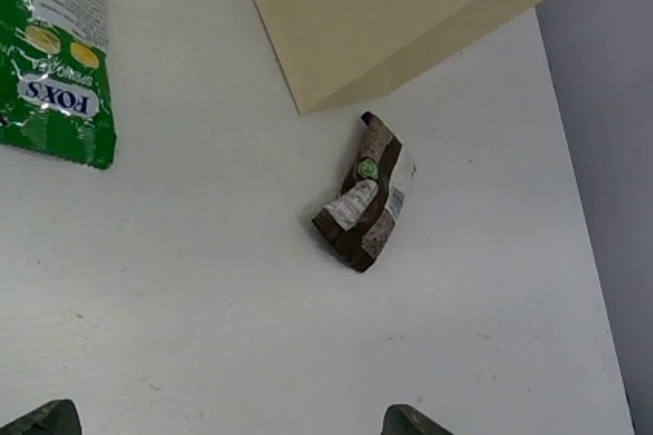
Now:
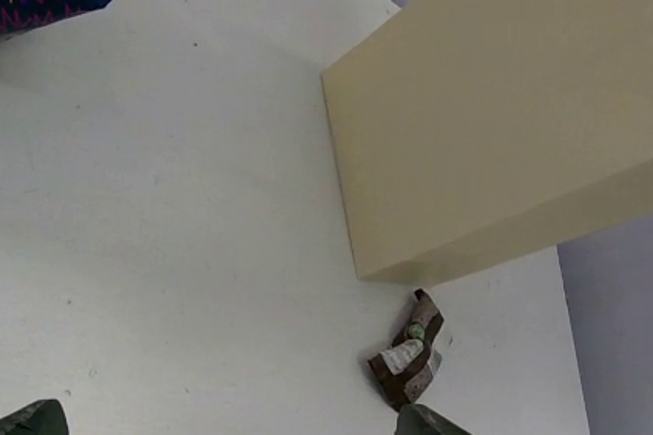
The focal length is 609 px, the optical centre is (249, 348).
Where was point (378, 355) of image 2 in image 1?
[324, 211]
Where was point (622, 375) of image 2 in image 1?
[622, 161]
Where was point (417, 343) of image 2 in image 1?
[370, 184]
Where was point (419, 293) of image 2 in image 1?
[367, 117]
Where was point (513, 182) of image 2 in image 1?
out of view
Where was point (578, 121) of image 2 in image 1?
out of view
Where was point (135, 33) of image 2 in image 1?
out of view
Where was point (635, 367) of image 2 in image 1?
[636, 149]
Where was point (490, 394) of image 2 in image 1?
[469, 220]
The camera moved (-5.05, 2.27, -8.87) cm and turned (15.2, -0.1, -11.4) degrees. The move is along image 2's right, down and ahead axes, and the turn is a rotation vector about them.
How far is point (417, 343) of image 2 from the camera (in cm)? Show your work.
Match in image 1: (370, 184)
Lens distortion: small
Without the rotation = (370, 184) rotated by (-15.2, 0.1, 11.4) degrees = (381, 374)
Shift in x = 381 - 417 = -36 px
Pixels from centre = 381 - 249 = 132 px
Depth = (focal length · move right - pixels from centre · move ahead) / shift = (609 · (-5.05) - 132 · (-8.87)) / (-36) = (-3075.45 - (-1170.84)) / (-36) = -1904.61 / (-36) = 52.9 cm
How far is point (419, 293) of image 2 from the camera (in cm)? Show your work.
Match in image 1: (367, 117)
Lens distortion: small
Without the rotation = (367, 117) rotated by (-15.2, 0.1, 11.4) degrees = (387, 313)
Shift in x = 387 - 419 = -32 px
Pixels from centre = 387 - 249 = 138 px
Depth = (focal length · move right - pixels from centre · move ahead) / shift = (609 · (-5.05) - 138 · (-8.87)) / (-32) = (-3075.45 - (-1224.06)) / (-32) = -1851.39 / (-32) = 57.9 cm
